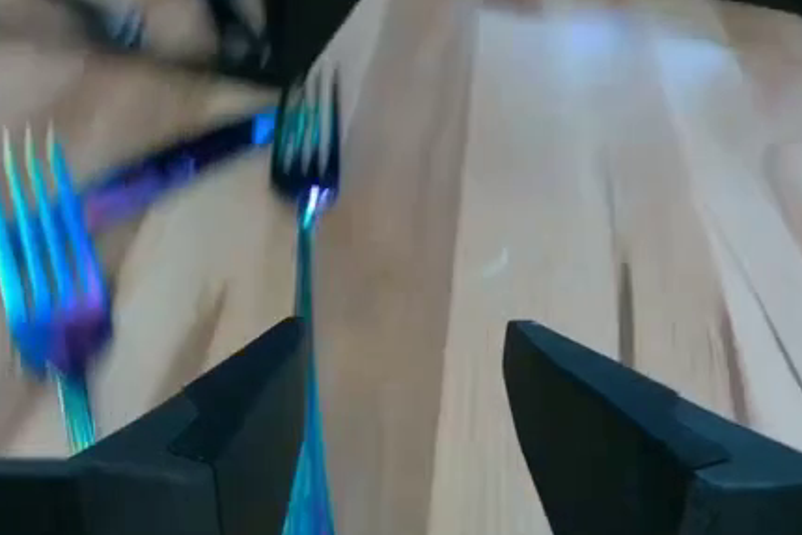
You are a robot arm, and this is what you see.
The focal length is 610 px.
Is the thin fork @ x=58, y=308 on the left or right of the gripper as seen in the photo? Left
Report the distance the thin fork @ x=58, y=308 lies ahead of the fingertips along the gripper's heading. Approx. 2.0 inches
